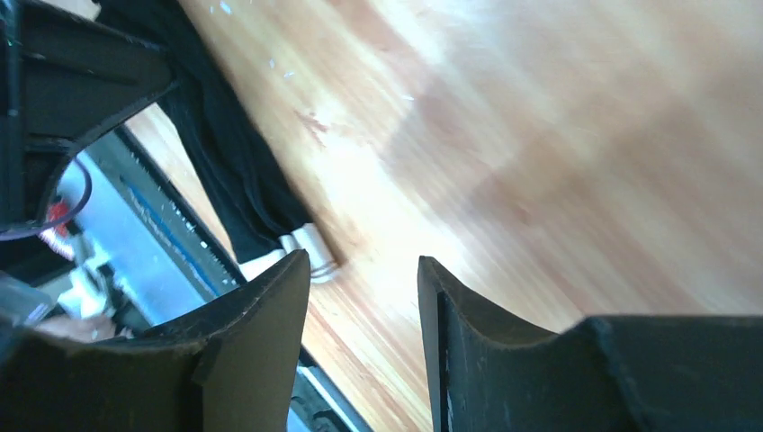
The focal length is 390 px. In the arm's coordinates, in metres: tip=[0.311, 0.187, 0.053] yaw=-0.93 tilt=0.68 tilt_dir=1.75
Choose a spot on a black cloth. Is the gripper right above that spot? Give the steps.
Black cloth: at (261, 211)
Going straight down, the gripper lands at: (421, 209)
Gap right in the image ≈ -0.108 m
Gap up in the image ≈ -0.034 m
Image right, in the arm's axes = (cos(yaw), sin(yaw)) = (cos(-0.93), sin(-0.93)) = (0.598, -0.802)
Image up, in the arm's axes = (-sin(yaw), cos(yaw)) = (0.802, 0.598)
Move = gap right · image right + gap up · image up = -0.108 · (0.598, -0.802) + (-0.034) · (0.802, 0.598) = (-0.092, 0.066) m
Target = tip + move = (0.311, 0.187) + (-0.092, 0.066) = (0.219, 0.253) m
Distance to move = √((-0.092)² + 0.066²) = 0.113 m
Lined up (within 0.02 m)? 0.113 ≥ 0.02, so no
